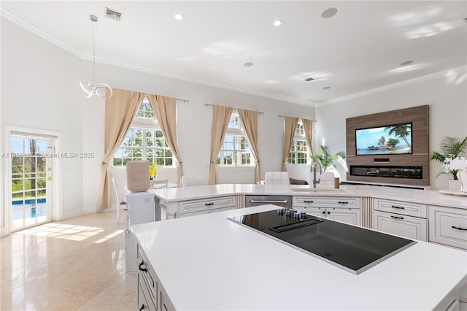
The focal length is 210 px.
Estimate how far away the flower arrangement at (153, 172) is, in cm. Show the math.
Edge pixels: (152, 163), (152, 179)
True size ~ 33.8 cm
Apparent size = 179 - 163 = 16 px
Depth = focal length * true size / apparent size = 210 * 33.8 / 16 = 443.6 cm
